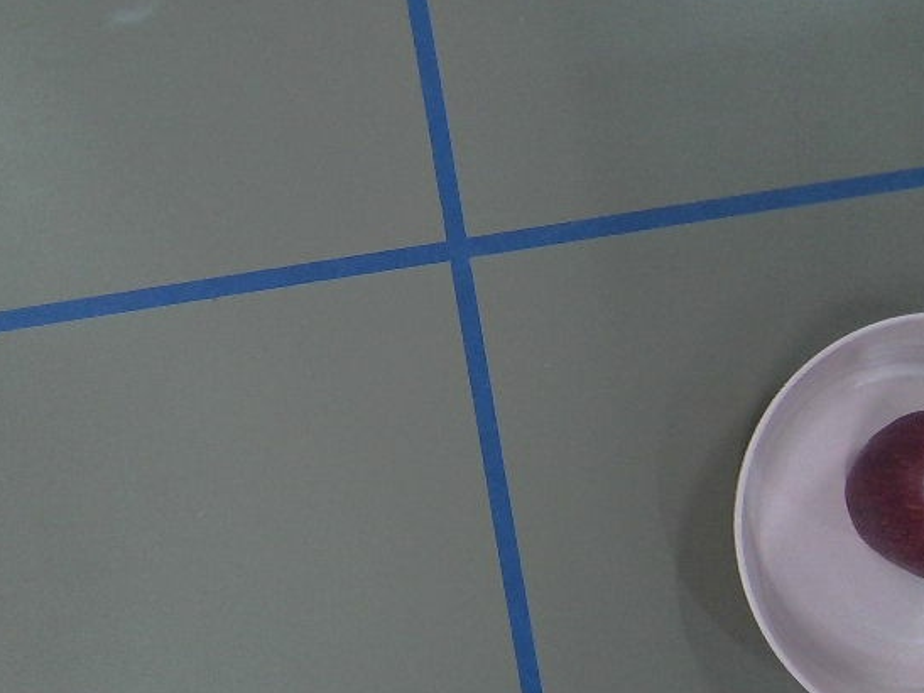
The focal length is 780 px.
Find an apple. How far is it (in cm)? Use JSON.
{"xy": [902, 509], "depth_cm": 33.3}
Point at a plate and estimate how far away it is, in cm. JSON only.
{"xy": [801, 538], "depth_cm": 37.9}
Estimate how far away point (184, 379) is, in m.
0.386
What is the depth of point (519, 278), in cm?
39.0
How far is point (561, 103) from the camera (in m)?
0.394
